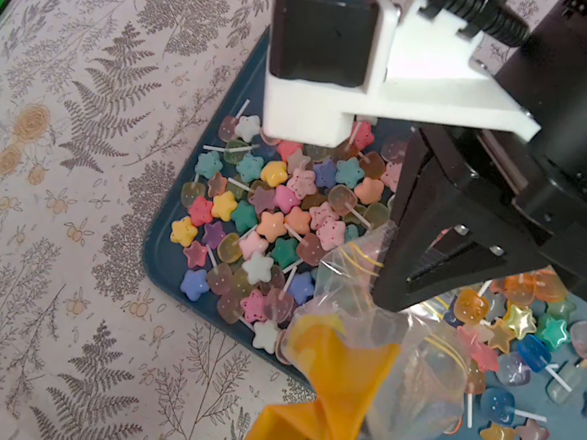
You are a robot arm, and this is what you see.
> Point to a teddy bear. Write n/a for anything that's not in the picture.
n/a
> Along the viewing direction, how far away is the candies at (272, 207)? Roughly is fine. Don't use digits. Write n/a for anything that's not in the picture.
three hundred seventy-nine millimetres
